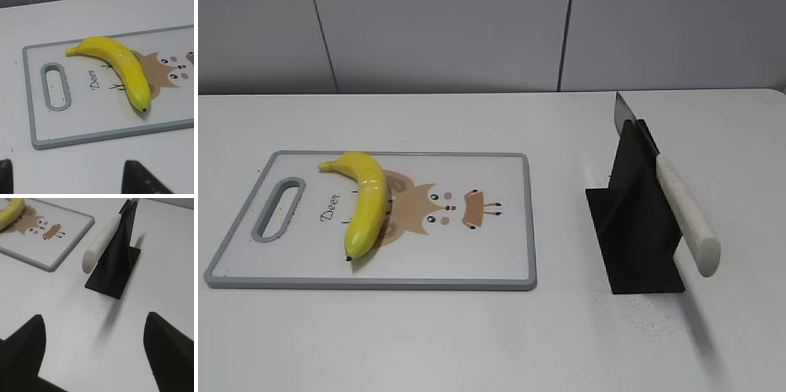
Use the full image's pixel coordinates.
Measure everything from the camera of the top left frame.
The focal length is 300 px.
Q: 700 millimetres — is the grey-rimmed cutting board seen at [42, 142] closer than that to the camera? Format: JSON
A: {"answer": true}
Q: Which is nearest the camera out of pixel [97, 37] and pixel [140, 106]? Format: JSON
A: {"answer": "pixel [140, 106]"}
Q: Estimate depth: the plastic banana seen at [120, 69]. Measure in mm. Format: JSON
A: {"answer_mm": 486}
